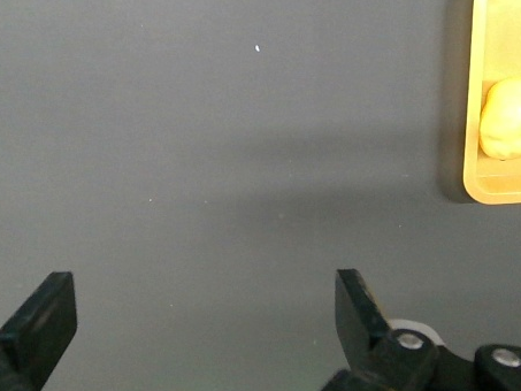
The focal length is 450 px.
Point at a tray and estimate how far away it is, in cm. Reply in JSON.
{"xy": [473, 81], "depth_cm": 48.2}
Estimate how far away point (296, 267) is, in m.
0.559
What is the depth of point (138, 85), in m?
0.509
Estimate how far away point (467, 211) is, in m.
0.544
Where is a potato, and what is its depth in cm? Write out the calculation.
Position in the image: (514, 117)
Opposite edges: (515, 78), (515, 156)
Apparent size = 156 - 78 = 78 px
Real size ≈ 8.4 cm
Depth = focal length * real size / apparent size = 450 * 8.4 / 78 = 48.5 cm
